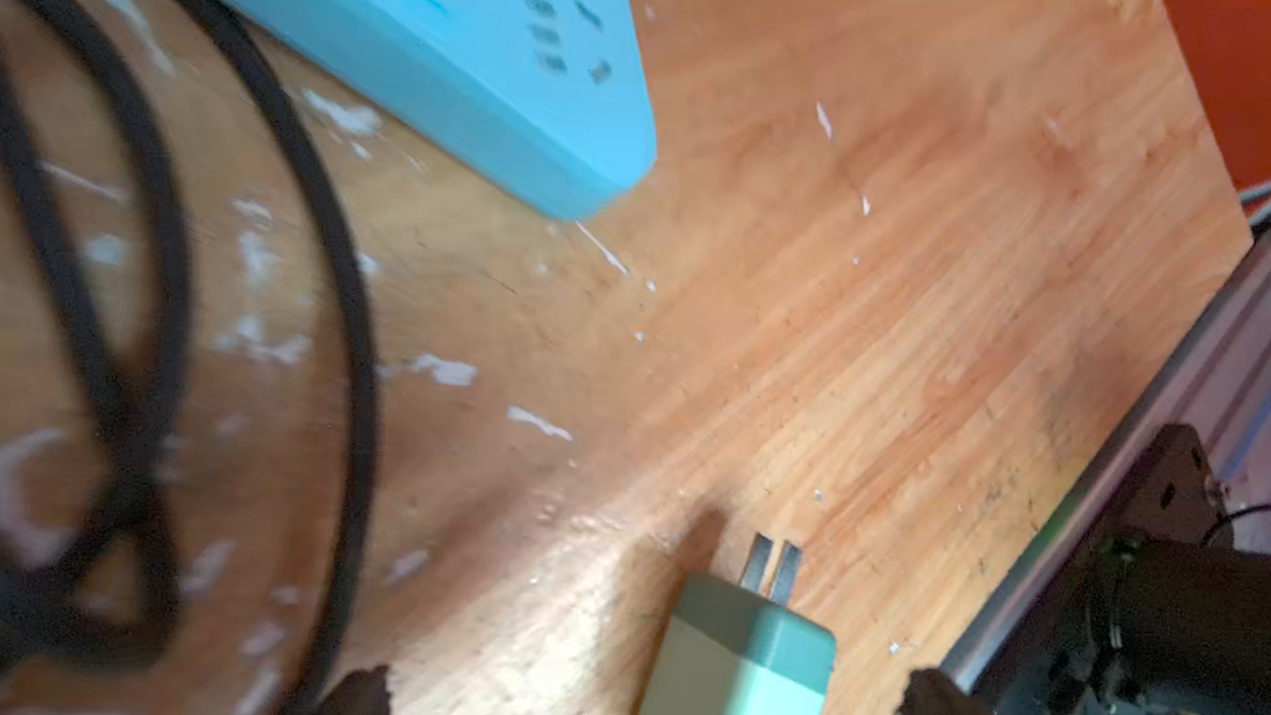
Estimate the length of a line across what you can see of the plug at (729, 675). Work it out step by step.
Real size ≈ 4.3 cm
Endpoints: (659, 652), (823, 706)
Size in pixels = √((823 − 659)² + (706 − 652)²) = 173 px
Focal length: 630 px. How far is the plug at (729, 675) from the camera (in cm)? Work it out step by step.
Distance from the camera = focal length × real size ÷ size in pixels = 630 × 4.3 ÷ 173 = 15.7 cm
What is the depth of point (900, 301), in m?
0.242
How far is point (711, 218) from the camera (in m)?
0.206
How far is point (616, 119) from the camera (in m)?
0.156
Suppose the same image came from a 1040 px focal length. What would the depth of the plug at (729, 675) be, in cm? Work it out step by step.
Distance from the camera = focal length × real size ÷ size in pixels = 1040 × 4.3 ÷ 173 = 25.8 cm
